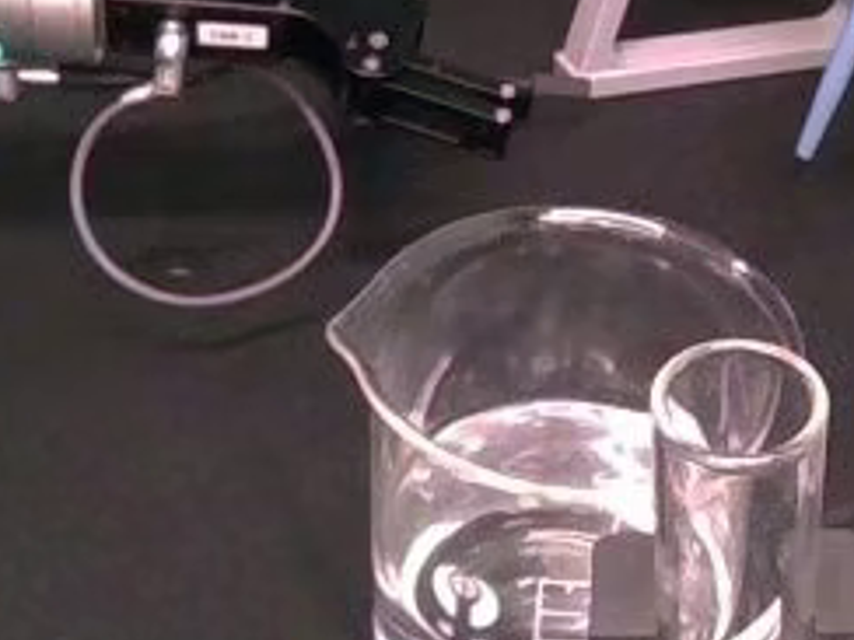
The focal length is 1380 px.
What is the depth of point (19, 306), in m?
0.456
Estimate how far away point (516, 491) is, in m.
0.253
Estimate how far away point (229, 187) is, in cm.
52.4
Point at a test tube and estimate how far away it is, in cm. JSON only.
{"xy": [740, 410], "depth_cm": 14.1}
